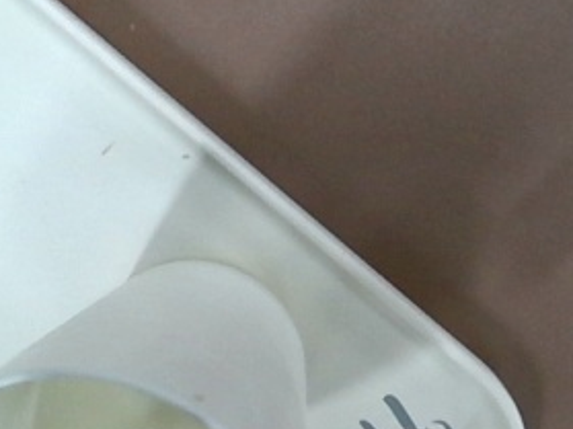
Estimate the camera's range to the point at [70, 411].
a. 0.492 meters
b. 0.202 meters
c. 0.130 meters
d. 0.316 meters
b. 0.202 meters
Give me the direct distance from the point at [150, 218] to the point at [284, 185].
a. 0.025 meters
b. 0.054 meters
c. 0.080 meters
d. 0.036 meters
d. 0.036 meters
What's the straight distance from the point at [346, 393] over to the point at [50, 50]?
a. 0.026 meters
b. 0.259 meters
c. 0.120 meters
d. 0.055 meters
c. 0.120 meters
